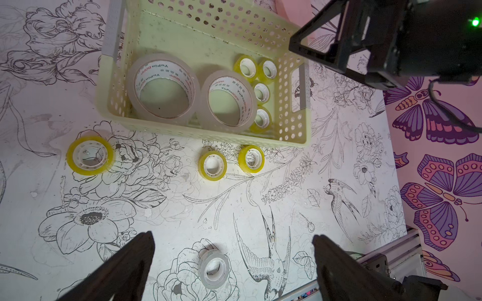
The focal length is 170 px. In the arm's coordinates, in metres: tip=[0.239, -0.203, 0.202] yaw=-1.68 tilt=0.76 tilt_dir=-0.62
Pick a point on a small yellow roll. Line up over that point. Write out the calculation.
Small yellow roll: at (250, 158)
Spot straight below the gripper: (181, 203)
Gap right in the image ~ 0.124 m
Gap up in the image ~ 0.073 m
Image right, in the arm's axes = (cos(yaw), sin(yaw)) = (cos(-1.68), sin(-1.68)) = (-0.109, -0.994)
Image up, in the arm's axes = (-sin(yaw), cos(yaw)) = (0.994, -0.109)
Move = gap right * image right + gap up * image up = 0.124 * (-0.109, -0.994) + 0.073 * (0.994, -0.109) = (0.059, -0.131) m
Target = tip + move = (0.239, -0.203) + (0.059, -0.131) = (0.298, -0.334) m
Distance to move = sqrt(0.059**2 + (-0.131)**2) = 0.144 m
Lined up already (within 0.02 m)? 0.144 >= 0.02, so no
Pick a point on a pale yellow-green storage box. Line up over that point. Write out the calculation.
Pale yellow-green storage box: at (206, 31)
Spot straight below the gripper: (181, 203)
Gap right in the image ~ 0.028 m
Gap up in the image ~ 0.289 m
Image right, in the arm's axes = (cos(yaw), sin(yaw)) = (cos(-1.68), sin(-1.68)) = (-0.109, -0.994)
Image up, in the arm's axes = (-sin(yaw), cos(yaw)) = (0.994, -0.109)
Move = gap right * image right + gap up * image up = 0.028 * (-0.109, -0.994) + 0.289 * (0.994, -0.109) = (0.284, -0.059) m
Target = tip + move = (0.239, -0.203) + (0.284, -0.059) = (0.523, -0.262) m
Distance to move = sqrt(0.284**2 + (-0.059)**2) = 0.290 m
Lined up already (within 0.02 m)? 0.290 >= 0.02, so no
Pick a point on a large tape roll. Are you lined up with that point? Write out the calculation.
Large tape roll: at (154, 66)
Spot straight below the gripper: (181, 203)
Gap right in the image ~ -0.053 m
Gap up in the image ~ 0.185 m
Image right, in the arm's axes = (cos(yaw), sin(yaw)) = (cos(-1.68), sin(-1.68)) = (-0.109, -0.994)
Image up, in the arm's axes = (-sin(yaw), cos(yaw)) = (0.994, -0.109)
Move = gap right * image right + gap up * image up = -0.053 * (-0.109, -0.994) + 0.185 * (0.994, -0.109) = (0.190, 0.033) m
Target = tip + move = (0.239, -0.203) + (0.190, 0.033) = (0.429, -0.170) m
Distance to move = sqrt(0.190**2 + 0.033**2) = 0.193 m
Lined up (within 0.02 m)? 0.193 >= 0.02, so no
